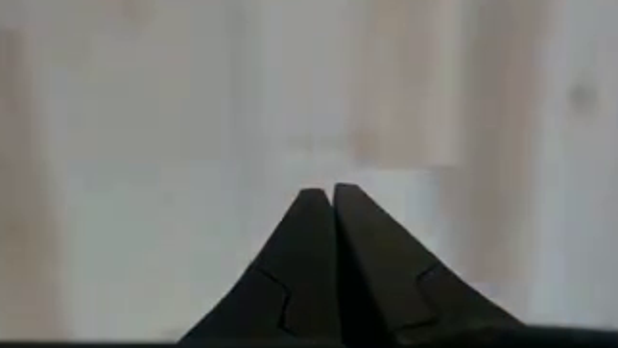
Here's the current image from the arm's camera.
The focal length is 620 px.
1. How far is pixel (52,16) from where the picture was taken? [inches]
approximately 9.6 inches
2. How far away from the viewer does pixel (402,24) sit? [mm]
approximately 260 millimetres
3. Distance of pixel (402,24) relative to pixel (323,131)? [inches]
approximately 2.3 inches
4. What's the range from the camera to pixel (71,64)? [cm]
approximately 25.3 centimetres
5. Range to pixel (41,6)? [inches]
approximately 9.5 inches
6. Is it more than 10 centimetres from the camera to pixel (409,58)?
yep
